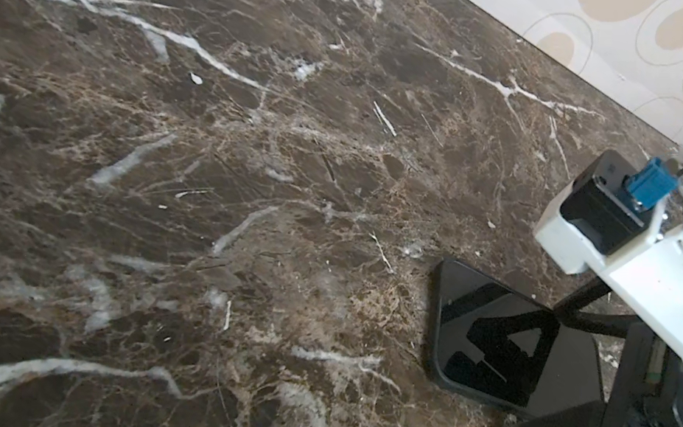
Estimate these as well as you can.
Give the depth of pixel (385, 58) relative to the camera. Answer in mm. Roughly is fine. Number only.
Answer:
366
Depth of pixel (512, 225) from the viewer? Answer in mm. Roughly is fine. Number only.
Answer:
358
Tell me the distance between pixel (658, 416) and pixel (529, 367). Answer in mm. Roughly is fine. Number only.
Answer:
108
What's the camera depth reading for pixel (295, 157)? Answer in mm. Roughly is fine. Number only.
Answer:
286
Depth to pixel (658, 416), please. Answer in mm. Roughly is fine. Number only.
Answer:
184
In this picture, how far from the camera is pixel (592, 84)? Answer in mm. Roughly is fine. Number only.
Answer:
601
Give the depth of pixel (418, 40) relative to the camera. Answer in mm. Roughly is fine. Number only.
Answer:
397
